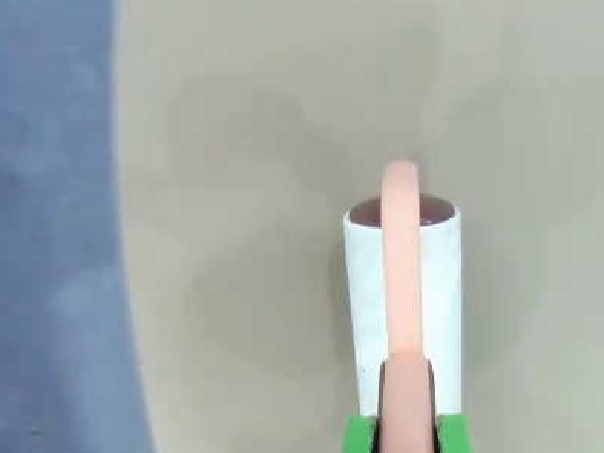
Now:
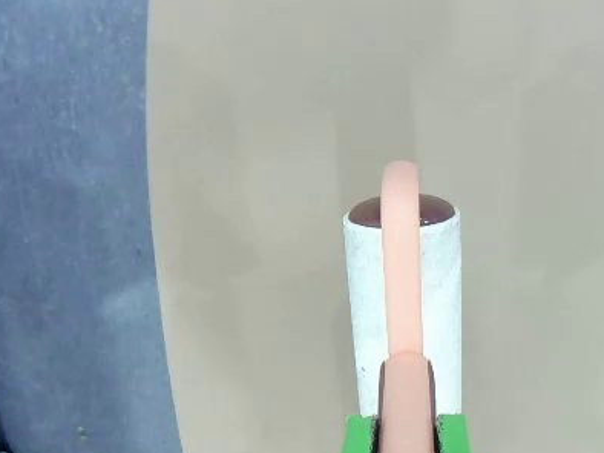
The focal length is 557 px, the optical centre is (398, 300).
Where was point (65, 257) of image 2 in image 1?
[11, 248]
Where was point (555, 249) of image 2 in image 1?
[603, 289]
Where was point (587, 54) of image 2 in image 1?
out of view
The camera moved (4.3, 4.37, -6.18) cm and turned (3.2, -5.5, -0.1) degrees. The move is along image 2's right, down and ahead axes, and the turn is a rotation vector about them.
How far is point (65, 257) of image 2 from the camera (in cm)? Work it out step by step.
In image 1: (11, 248)
Lens distortion: too large to triangulate
Depth by eye ≈ 111.4 cm
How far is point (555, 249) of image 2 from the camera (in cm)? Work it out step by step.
In image 1: (603, 289)
Lens distortion: too large to triangulate
Depth by eye ≈ 35.4 cm
